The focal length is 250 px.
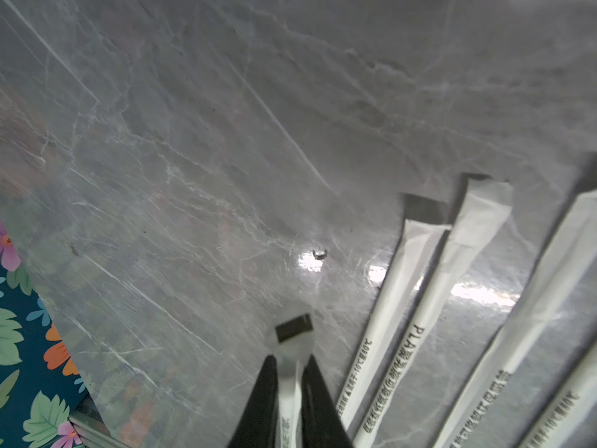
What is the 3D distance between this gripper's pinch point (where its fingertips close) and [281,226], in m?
0.057

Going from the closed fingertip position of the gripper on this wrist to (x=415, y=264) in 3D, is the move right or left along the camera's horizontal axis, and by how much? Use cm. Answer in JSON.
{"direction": "right", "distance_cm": 5.3}

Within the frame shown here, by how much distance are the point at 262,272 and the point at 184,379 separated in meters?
0.144

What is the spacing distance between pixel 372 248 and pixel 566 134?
0.231ft

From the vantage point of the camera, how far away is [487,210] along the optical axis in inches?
3.69

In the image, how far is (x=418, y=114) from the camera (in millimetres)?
88

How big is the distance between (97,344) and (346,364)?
238mm

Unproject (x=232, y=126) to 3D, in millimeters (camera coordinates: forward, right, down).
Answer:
(110, -29, -40)

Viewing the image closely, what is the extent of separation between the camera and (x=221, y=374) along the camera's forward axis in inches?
7.46

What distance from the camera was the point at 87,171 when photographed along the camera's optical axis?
0.146 metres

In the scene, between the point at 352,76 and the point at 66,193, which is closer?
the point at 352,76

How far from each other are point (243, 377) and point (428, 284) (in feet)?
0.476

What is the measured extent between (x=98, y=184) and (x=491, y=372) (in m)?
0.231

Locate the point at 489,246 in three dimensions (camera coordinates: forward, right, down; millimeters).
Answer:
(99, 74, 8)

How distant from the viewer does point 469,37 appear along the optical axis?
7.7cm

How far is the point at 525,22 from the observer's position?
0.239 ft

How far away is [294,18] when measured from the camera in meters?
0.088

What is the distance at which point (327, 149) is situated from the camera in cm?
10.2

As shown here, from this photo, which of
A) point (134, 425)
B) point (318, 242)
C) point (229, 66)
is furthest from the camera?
point (134, 425)

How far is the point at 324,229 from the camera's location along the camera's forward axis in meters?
0.117

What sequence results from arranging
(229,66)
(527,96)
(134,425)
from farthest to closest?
(134,425), (229,66), (527,96)

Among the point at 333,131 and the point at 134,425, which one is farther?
the point at 134,425

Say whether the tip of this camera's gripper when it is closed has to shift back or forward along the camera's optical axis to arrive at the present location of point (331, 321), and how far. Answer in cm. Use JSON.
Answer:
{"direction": "forward", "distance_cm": 4.3}

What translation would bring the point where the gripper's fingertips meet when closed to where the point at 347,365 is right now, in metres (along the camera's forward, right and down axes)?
(0.052, 0.031, 0.027)

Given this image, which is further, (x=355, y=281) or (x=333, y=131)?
(x=355, y=281)

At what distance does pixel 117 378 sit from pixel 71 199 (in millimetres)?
189

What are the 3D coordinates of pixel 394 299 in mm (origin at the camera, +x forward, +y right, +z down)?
(120, 46, 34)
